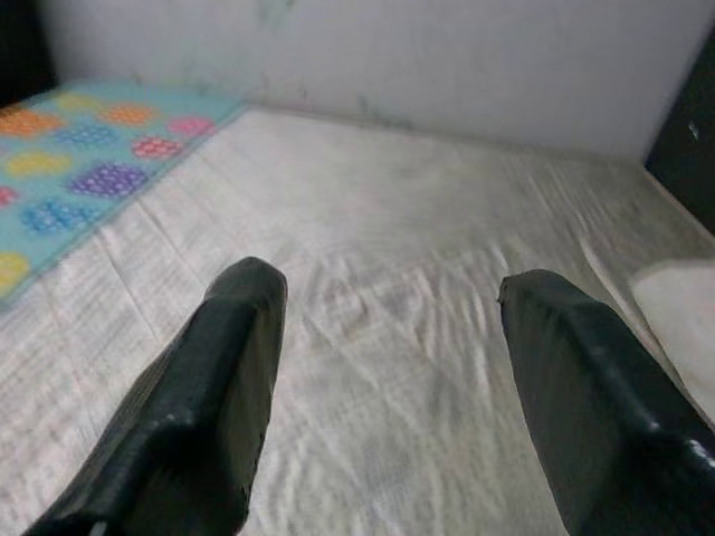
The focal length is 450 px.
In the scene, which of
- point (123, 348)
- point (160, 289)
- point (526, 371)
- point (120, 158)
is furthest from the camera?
point (120, 158)

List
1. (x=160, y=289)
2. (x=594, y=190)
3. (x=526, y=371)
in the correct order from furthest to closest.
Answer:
(x=594, y=190), (x=160, y=289), (x=526, y=371)

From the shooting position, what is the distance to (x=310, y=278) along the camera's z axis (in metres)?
0.754

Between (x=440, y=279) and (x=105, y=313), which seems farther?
(x=440, y=279)

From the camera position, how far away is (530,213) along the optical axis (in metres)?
1.031

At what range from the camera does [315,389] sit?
0.576m

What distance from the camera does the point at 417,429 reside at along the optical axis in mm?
545

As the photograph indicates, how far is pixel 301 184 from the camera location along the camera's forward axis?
101.9 cm

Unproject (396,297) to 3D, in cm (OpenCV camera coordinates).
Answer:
(6.3, 5.4, 74.1)

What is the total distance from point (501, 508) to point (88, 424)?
45.6cm

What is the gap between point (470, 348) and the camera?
0.667 m

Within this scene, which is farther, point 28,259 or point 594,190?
point 594,190

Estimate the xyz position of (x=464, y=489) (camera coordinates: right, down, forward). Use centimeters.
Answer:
(11.5, 24.3, 49.2)

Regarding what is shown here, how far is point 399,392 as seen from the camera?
23.10 inches

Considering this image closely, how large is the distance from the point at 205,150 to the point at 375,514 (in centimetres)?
92.9

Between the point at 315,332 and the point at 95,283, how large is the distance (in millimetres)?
347

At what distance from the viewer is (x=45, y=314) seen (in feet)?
2.075

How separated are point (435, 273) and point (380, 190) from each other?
308 millimetres

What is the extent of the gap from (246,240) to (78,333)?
1.004ft

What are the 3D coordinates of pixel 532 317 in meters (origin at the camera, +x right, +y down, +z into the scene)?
(0.034, 0.010, 0.088)

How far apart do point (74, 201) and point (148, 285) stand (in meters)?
0.314

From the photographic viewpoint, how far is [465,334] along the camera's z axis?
27.15 inches

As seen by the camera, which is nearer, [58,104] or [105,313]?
[105,313]
